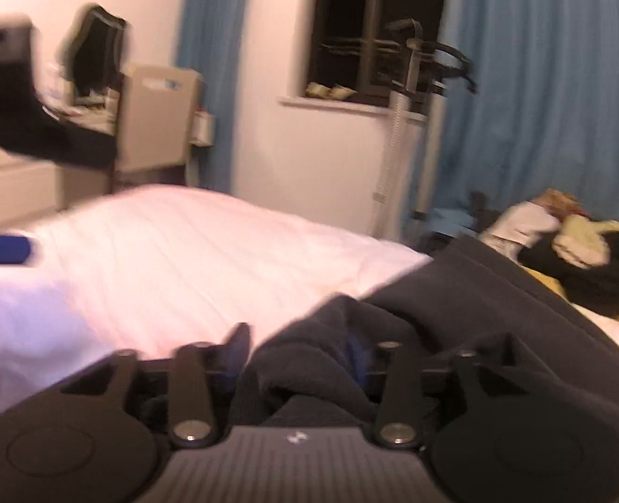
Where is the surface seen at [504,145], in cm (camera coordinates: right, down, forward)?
(75.3, -40.6, 114.4)

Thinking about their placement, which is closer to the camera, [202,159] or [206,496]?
[206,496]

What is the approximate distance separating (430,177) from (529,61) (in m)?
0.66

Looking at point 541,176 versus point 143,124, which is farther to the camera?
point 541,176

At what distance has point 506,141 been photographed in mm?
1132

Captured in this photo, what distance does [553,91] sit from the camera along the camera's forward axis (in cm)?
96.7

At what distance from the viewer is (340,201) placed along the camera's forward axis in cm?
156.4

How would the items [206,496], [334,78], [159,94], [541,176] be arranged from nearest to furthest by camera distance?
[206,496]
[159,94]
[541,176]
[334,78]

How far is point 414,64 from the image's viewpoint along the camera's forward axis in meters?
0.93

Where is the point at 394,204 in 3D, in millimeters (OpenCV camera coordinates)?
(307, -170, 1226)

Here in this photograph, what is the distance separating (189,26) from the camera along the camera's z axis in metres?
1.48

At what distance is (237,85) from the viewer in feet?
5.26

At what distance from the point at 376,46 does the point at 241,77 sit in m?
0.70

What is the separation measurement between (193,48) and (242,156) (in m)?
0.66

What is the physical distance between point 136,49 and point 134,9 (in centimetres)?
22.6

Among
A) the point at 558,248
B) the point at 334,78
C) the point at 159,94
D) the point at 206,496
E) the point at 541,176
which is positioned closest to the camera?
the point at 206,496

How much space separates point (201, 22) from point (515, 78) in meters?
1.51

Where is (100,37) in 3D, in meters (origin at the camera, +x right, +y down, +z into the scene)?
(-0.937, -0.971, 1.137)

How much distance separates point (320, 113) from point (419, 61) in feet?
2.07

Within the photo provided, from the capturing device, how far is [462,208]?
1.27 meters

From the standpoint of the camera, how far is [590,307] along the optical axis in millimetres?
679

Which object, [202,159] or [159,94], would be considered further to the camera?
[202,159]

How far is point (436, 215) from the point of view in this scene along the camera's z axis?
1.20m
